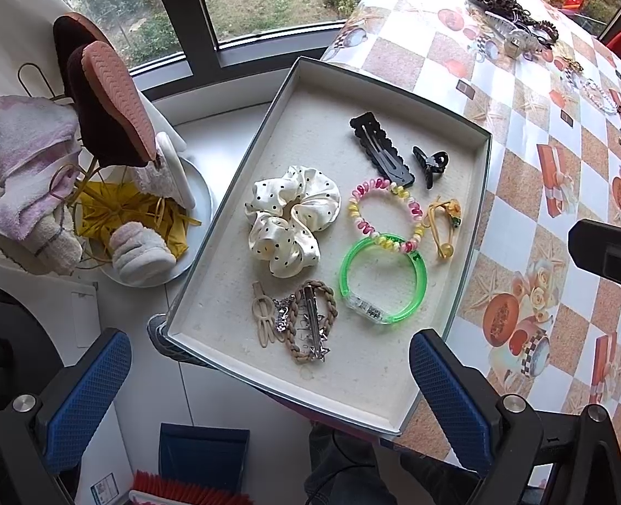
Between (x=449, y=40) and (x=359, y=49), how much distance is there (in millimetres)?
136

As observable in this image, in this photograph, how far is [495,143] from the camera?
1.093 feet

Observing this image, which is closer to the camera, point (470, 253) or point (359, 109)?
point (470, 253)

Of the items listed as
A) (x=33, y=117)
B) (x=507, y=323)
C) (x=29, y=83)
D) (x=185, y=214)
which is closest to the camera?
(x=507, y=323)

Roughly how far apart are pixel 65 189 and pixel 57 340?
394 mm

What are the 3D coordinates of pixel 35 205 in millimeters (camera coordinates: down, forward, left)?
(-59, 339, 365)

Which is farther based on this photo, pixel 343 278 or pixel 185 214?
pixel 185 214

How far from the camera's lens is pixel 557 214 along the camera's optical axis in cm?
32.1

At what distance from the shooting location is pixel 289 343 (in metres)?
0.279

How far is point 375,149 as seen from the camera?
0.312 meters

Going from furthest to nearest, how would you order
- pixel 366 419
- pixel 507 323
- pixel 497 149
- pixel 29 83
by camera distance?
pixel 29 83 → pixel 497 149 → pixel 507 323 → pixel 366 419

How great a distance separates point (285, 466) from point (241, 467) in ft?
0.381

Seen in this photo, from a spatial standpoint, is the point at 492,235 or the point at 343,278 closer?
the point at 343,278

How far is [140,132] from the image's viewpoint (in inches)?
17.40

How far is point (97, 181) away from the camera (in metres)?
0.781

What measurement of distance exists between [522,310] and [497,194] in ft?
0.406

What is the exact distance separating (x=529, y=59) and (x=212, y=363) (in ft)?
1.864

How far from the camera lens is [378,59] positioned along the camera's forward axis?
34.4cm

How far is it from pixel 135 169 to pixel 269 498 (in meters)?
0.891

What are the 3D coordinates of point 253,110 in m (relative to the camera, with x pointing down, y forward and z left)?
(-0.441, 0.973, 0.169)

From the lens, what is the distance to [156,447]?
2.444 feet

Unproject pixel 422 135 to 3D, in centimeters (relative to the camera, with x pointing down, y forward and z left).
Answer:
(-11.8, 32.3, -11.9)

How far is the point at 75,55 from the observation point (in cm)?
29.1
